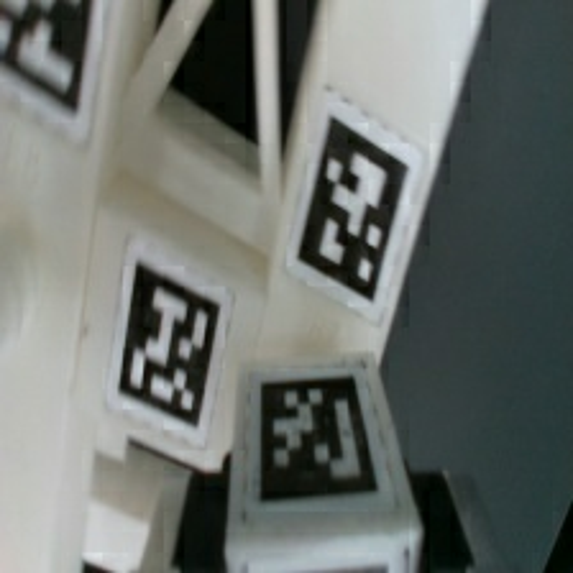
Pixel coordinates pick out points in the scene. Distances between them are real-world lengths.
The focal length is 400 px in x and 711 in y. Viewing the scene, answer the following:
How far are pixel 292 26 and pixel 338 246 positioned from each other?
8.7cm

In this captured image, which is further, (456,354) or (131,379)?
(456,354)

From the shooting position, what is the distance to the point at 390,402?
222mm

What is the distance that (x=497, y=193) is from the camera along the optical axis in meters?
0.201

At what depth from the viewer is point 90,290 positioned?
10.1cm

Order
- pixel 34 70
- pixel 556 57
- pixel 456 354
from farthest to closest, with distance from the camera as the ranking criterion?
1. pixel 456 354
2. pixel 556 57
3. pixel 34 70

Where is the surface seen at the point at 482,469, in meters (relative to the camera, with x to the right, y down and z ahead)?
(0.111, 0.061, 0.235)

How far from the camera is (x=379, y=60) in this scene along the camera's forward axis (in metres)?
0.096

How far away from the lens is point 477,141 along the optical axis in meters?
0.195

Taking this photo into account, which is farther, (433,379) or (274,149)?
(433,379)

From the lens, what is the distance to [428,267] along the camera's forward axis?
0.207 metres

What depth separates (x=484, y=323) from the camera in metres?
0.215

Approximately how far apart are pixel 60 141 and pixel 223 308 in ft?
0.143

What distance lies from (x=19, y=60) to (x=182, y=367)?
0.054 meters

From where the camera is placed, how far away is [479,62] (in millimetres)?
187

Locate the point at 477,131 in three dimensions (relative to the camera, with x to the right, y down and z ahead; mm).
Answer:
(89, -40, 194)

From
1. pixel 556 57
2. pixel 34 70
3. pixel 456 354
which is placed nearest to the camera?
pixel 34 70

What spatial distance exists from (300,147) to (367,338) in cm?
3.5

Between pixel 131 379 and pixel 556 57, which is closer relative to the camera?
pixel 131 379

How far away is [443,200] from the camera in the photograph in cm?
20.0

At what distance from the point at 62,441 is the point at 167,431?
28 mm

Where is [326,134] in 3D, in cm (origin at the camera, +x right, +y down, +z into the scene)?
(0.9, -2.0, 9.8)
